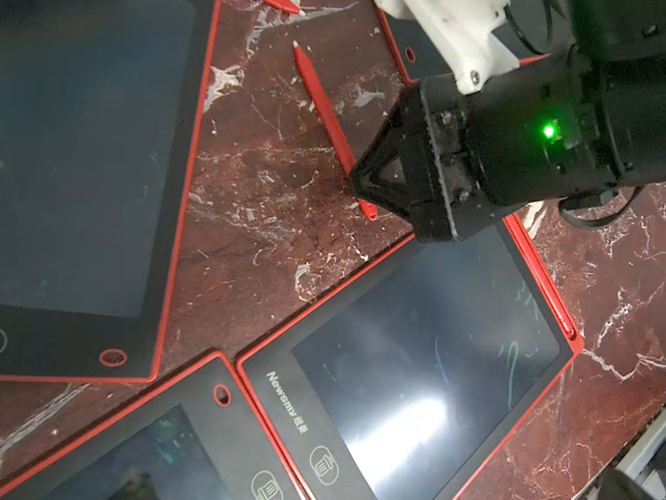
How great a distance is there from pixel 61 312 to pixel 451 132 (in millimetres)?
194

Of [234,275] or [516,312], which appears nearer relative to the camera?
[234,275]

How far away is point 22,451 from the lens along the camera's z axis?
210 mm

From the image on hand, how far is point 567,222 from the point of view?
348mm

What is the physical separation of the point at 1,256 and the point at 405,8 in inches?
8.47

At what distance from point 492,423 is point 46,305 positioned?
262mm

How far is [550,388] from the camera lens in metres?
0.316

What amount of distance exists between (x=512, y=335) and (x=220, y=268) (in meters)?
0.203

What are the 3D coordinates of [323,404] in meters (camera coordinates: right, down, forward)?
(-0.004, 0.081, 0.254)

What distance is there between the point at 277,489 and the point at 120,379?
9.4 cm

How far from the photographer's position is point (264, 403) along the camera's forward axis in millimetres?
242

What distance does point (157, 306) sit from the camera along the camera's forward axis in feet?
0.765

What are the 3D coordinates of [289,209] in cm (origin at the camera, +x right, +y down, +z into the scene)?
(-2.5, -2.3, 26.9)

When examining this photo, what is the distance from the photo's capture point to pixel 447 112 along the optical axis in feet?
0.600

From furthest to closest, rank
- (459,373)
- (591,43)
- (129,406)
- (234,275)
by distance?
(459,373) > (234,275) > (129,406) > (591,43)

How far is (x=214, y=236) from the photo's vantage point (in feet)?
0.826

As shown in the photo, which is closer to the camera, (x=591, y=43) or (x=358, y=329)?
(x=591, y=43)

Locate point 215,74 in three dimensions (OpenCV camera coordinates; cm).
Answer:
(-6.8, -9.7, 26.7)

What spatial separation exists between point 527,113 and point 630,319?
0.281 m

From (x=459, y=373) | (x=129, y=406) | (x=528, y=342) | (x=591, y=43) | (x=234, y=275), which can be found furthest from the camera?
(x=528, y=342)

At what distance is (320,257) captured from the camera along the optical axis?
27.1 cm

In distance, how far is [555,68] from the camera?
0.160m

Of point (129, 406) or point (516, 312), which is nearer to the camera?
point (129, 406)
